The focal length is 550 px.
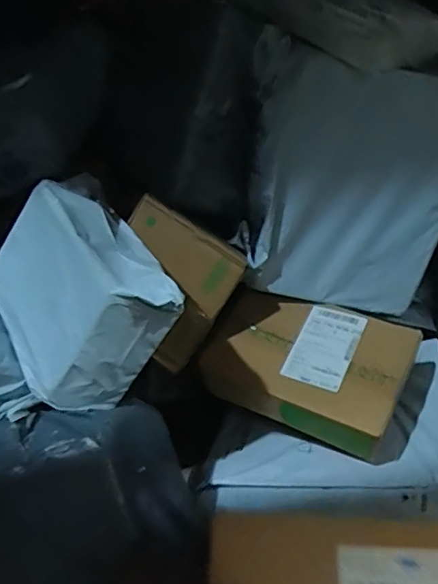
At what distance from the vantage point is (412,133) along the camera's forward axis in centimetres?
65.0

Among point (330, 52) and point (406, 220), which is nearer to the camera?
point (330, 52)

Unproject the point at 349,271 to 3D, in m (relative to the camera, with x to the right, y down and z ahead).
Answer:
(0.171, -0.024, 0.733)

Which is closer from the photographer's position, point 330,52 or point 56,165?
point 330,52

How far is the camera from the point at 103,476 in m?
0.51

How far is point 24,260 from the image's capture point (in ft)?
2.10

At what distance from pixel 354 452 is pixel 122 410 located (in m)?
0.29

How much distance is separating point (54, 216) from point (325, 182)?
0.32 meters

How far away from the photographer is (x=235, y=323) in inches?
29.08

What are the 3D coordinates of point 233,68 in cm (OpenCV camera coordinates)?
(1.6, -25.2, 65.9)

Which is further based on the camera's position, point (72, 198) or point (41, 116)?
point (41, 116)

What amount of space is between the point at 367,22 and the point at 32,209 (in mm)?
411

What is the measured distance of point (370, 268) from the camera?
0.73m

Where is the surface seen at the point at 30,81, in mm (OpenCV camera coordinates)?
(-242, -266, 731)

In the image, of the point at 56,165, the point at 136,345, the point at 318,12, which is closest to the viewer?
the point at 136,345

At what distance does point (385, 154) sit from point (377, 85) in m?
0.08

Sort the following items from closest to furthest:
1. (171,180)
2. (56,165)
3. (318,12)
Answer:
(318,12), (171,180), (56,165)

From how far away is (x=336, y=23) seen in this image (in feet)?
2.01

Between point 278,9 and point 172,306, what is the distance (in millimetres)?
354

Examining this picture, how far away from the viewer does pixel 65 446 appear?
53.1cm

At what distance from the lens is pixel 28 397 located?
1.880 ft

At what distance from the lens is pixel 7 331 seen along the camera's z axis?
61.9cm

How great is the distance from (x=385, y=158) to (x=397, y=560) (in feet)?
1.55
